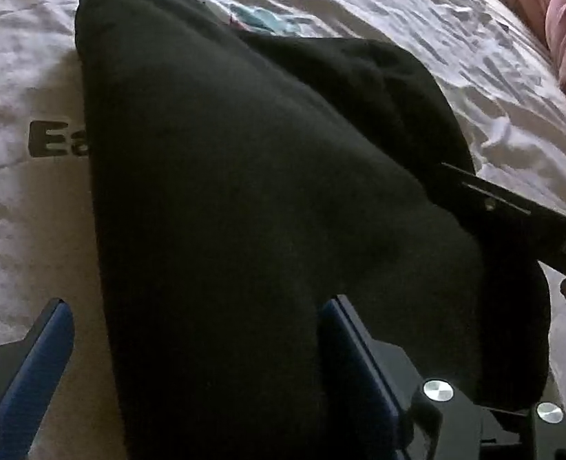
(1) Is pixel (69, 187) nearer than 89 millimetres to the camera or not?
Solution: No
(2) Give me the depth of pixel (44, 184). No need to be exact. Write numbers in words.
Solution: One hundred fifty-eight millimetres
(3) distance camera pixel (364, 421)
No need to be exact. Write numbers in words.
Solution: Eighty-eight millimetres
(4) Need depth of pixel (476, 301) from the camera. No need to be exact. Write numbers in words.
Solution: One hundred sixty millimetres
